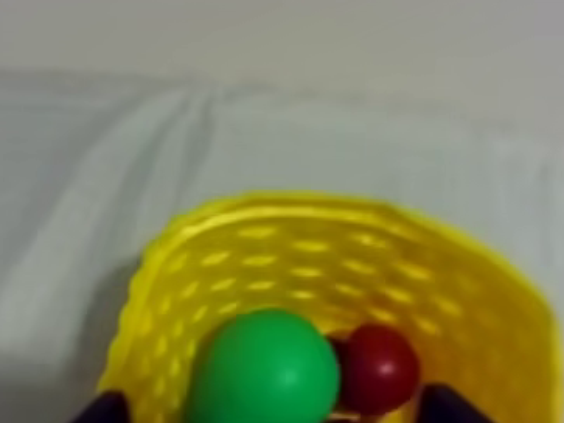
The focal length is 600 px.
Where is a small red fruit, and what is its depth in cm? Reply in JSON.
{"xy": [379, 367], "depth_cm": 31.0}
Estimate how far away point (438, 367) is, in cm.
31.2
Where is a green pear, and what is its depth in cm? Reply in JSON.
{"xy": [260, 383], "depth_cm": 28.9}
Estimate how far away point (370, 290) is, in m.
0.311
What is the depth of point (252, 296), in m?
0.313
